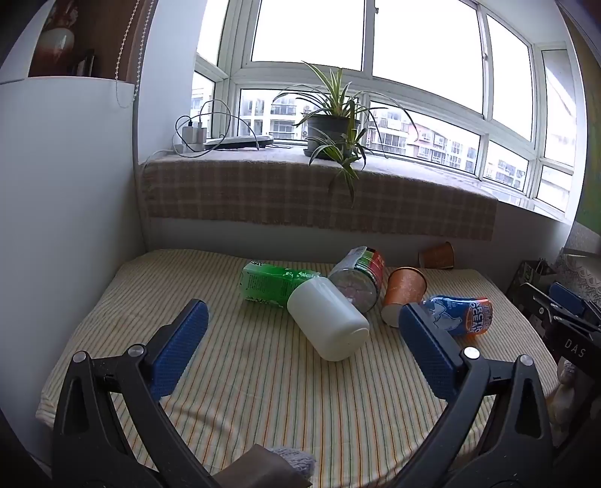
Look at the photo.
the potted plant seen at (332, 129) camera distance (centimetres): 52.8
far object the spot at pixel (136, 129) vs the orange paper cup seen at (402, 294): spot at pixel (136, 129)
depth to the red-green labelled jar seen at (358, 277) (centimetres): 31.2
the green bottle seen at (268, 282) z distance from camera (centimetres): 32.7
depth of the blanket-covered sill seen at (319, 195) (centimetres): 46.5
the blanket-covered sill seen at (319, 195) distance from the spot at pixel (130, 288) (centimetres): 40.9
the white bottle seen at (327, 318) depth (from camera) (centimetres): 25.1
